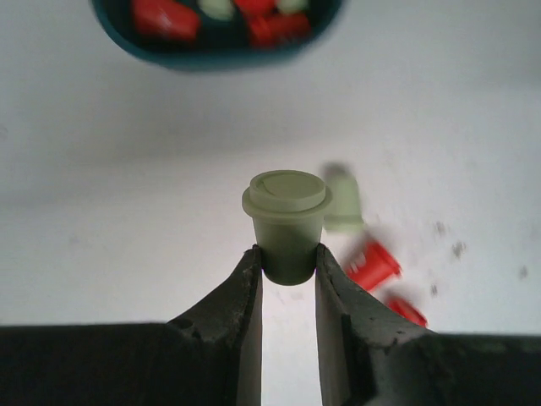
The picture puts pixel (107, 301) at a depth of 29cm.
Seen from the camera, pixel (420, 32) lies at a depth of 27cm.
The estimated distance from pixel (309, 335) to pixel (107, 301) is 18cm.
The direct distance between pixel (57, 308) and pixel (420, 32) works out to 39cm.
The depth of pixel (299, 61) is 27cm.
